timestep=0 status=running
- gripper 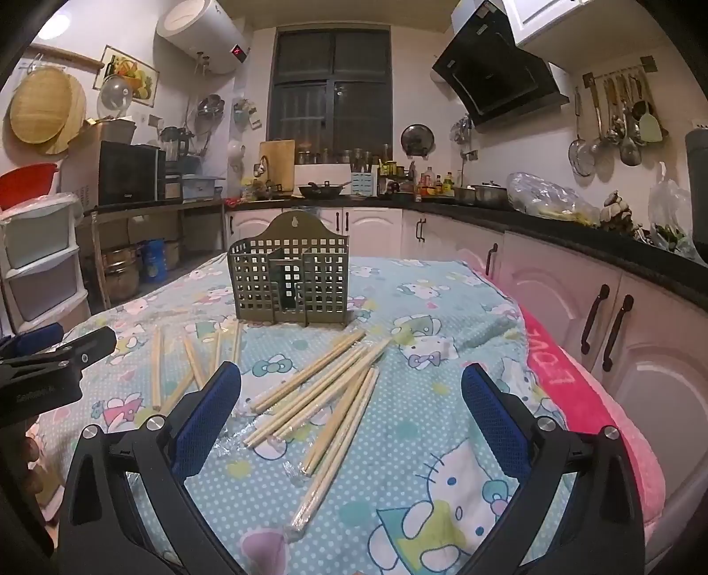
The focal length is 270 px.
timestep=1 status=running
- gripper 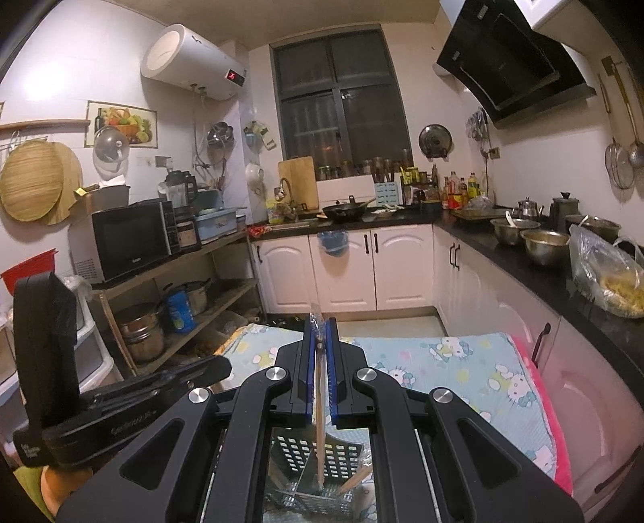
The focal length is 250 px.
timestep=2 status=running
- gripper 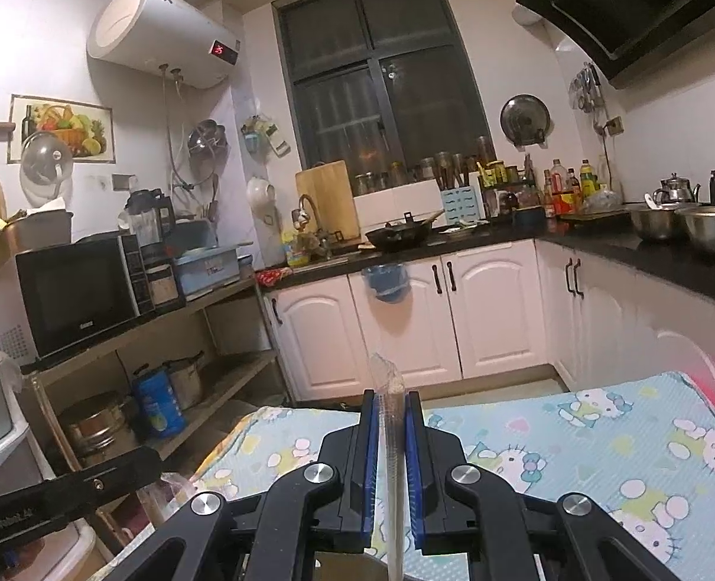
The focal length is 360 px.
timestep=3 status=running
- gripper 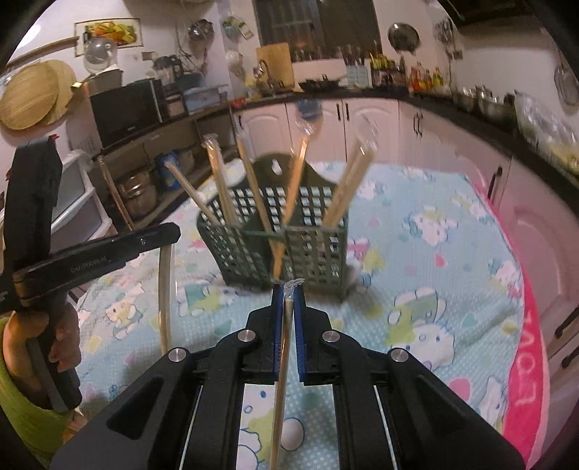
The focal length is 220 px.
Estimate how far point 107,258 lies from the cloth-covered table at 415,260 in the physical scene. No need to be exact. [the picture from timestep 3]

Around 0.35m.

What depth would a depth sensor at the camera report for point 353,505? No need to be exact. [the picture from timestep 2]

Close to 0.07m.

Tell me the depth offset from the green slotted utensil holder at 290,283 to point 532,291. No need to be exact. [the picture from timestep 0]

0.12m farther.

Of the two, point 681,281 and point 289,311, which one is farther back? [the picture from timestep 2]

Probably point 289,311.

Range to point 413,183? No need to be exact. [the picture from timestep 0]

Depth: 2.14m.

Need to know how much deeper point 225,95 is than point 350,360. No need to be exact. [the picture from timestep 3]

Estimated 1.42m.

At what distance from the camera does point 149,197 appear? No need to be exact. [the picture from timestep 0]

0.92m or so.

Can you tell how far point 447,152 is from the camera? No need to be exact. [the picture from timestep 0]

It's 2.09m away.

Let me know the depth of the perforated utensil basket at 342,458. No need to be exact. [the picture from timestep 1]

Close to 0.23m.

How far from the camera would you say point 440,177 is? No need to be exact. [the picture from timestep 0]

2.17m from the camera.

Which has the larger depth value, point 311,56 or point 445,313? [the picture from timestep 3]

Point 311,56 is deeper.

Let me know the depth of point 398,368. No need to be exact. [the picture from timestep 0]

About 0.29m from the camera.

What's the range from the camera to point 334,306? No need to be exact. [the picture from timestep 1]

Depth: 1.76m.

